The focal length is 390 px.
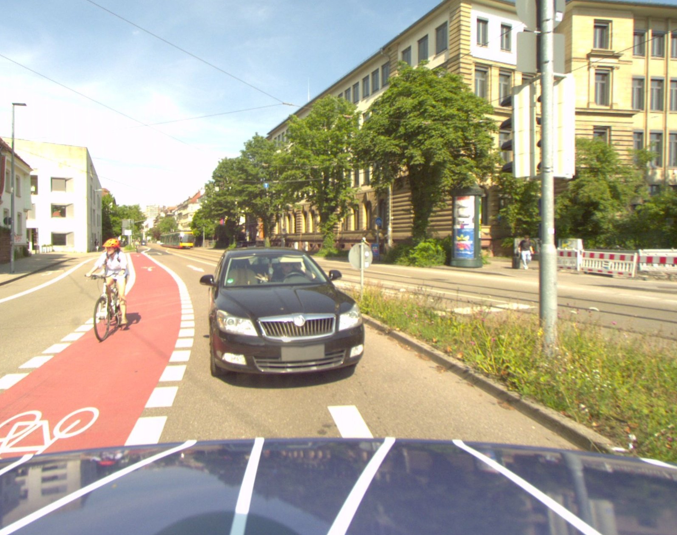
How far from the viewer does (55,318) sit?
25.7 feet

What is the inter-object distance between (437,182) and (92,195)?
47167 millimetres

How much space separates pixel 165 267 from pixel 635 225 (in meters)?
26.6

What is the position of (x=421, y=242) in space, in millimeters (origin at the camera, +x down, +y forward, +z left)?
(-1666, 25901, -4844)

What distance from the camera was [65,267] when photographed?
74.0ft

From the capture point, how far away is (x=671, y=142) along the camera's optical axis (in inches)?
1467

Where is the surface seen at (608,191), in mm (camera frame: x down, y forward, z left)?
(-4325, 24686, -14355)

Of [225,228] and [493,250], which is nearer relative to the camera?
[493,250]

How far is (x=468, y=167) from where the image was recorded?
22511mm

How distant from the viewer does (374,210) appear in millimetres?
39627

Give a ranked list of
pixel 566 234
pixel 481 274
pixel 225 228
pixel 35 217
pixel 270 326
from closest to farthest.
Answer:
pixel 270 326 < pixel 481 274 < pixel 566 234 < pixel 35 217 < pixel 225 228

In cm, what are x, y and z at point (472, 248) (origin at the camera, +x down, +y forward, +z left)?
(-111, 2306, -694)

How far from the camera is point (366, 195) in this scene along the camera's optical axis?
4043 centimetres

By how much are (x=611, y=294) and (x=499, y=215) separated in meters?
17.2

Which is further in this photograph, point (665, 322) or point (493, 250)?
point (493, 250)

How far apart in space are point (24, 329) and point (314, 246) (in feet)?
145

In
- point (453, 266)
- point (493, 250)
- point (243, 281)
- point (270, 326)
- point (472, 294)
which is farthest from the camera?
point (493, 250)

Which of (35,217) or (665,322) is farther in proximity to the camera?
(35,217)

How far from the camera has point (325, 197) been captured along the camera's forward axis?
35.8 m

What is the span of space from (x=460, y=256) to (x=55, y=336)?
20704mm

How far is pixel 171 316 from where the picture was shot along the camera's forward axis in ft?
27.2

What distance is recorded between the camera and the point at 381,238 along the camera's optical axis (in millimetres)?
38599

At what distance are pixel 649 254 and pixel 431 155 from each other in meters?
10.6
